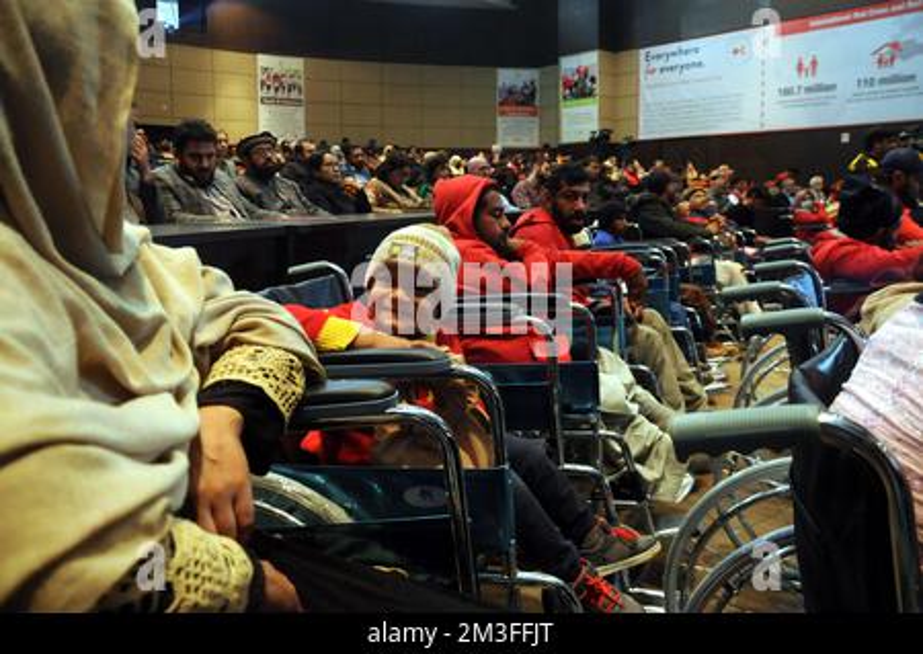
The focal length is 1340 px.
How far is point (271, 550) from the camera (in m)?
2.166
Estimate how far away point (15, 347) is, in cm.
187.4
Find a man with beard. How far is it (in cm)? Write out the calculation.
Pixel: (544, 273)
Opposite edges: (446, 183), (688, 491)
Span in the image = √((688 − 446)² + (491 − 183)²) = 392 px
Actual span ≈ 112.8 cm
Distance = focal length × actual span / span in the image = 1340 × 112.8 / 392 = 385.6 cm
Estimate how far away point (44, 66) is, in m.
1.954
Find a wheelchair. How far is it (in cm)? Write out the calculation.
Pixel: (403, 493)
Opposite edges: (267, 292), (509, 607)
Span in the image = √((509 − 267)² + (607 − 292)²) = 397 px
Actual span ≈ 75.3 cm
Distance = focal length × actual span / span in the image = 1340 × 75.3 / 397 = 254.2 cm
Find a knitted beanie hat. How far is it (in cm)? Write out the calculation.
Pixel: (419, 251)
Opposite edges: (376, 249), (460, 255)
Span in the image = √((460 − 376)² + (255 − 249)²) = 84 px
Actual span ≈ 20.2 cm
Distance = focal length × actual span / span in the image = 1340 × 20.2 / 84 = 322.2 cm
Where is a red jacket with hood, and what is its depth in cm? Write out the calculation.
Pixel: (511, 271)
Opposite edges: (435, 189), (565, 359)
Span in the image = √((565 − 435)² + (359 − 189)²) = 214 px
Actual span ≈ 63.2 cm
Distance = focal length × actual span / span in the image = 1340 × 63.2 / 214 = 395.7 cm
